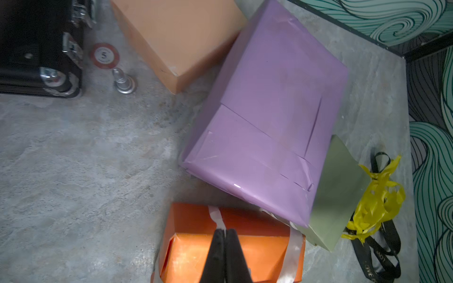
> Is the silver pawn over 2.7 centimetres wide? Return a boolean.
True
> In the photo, does the orange box at (263, 234) lie right or left of the silver pawn?
right
> To get to the orange box at (263, 234), what vertical direction in the photo does the silver pawn need to move in?
down
